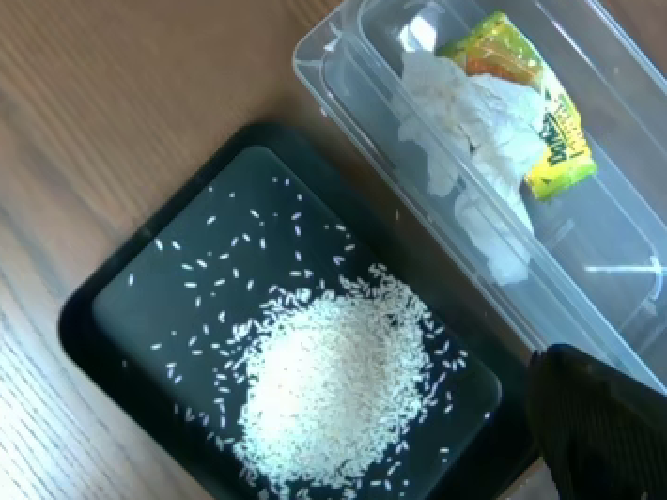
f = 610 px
How far off is the black tray at (x=263, y=175) from the hand's fingertips?
12.5 inches
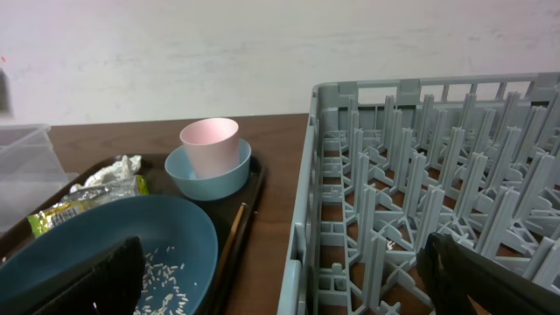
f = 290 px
How far off is the pink cup at (x=214, y=161) from the hand's fingertips?
10.8 inches
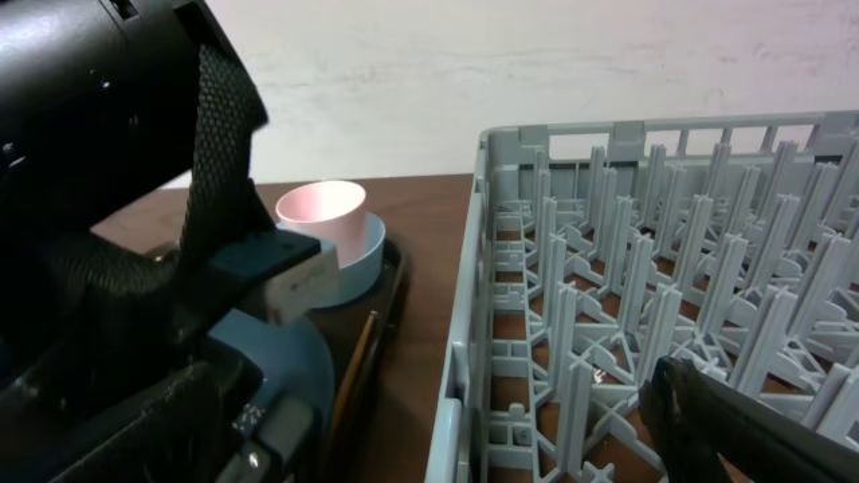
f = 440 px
How far off is the pink cup at (x=317, y=200) from the hand's fingertips?
12.5 inches
